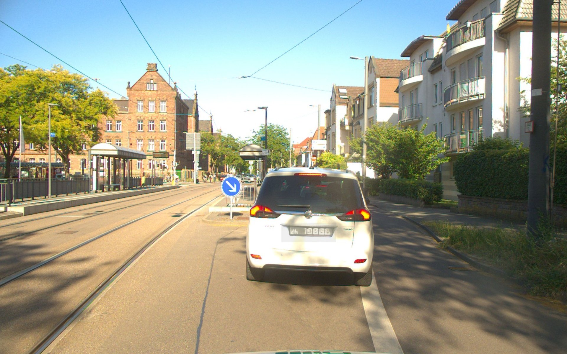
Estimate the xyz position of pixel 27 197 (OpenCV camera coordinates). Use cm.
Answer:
(-1194, 102, 2185)

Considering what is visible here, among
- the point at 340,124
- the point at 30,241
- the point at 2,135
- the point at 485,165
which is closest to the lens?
the point at 30,241

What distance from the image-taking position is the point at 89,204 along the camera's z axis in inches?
932

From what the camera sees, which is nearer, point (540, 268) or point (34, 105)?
point (540, 268)

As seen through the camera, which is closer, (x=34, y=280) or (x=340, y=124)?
(x=34, y=280)

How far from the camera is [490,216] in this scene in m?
16.5

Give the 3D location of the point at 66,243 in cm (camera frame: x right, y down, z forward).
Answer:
(-489, 146, 1054)

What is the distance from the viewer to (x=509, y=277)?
7.55m

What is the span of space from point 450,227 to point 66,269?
9716mm

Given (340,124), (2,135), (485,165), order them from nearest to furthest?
(485,165), (2,135), (340,124)

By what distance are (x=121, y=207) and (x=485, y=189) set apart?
15.9 metres

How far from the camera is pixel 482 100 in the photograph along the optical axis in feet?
85.6

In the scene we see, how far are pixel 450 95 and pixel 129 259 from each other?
24030 millimetres

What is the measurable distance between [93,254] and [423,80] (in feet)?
100.0

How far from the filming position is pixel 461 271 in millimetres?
8131

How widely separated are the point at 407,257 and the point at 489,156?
884 cm

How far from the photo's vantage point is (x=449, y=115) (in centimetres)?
3053

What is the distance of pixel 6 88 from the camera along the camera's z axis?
50.3 meters

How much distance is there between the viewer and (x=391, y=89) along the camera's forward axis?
50041 millimetres

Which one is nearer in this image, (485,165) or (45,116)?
(485,165)

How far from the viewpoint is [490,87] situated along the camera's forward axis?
25.2m

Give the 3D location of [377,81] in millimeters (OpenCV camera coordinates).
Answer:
(9344, -9231, 49850)

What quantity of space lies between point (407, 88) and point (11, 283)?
3567 cm
